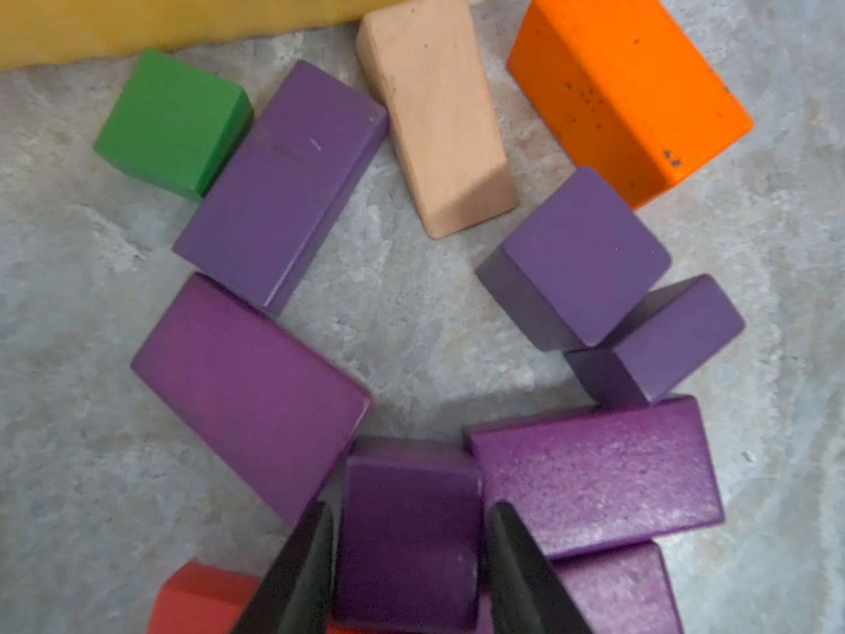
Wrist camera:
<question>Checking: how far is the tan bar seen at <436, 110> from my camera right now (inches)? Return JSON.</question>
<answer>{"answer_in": 4.9}</answer>
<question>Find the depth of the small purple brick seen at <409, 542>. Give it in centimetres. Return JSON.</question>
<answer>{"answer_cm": 8.9}</answer>
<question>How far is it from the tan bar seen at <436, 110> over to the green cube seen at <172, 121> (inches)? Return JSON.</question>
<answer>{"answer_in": 2.8}</answer>
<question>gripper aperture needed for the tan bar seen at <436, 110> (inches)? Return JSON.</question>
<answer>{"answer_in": 1.2}</answer>
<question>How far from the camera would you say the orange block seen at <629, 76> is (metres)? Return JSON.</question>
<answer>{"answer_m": 0.114}</answer>
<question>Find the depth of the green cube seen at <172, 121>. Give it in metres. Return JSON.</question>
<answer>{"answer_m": 0.119}</answer>
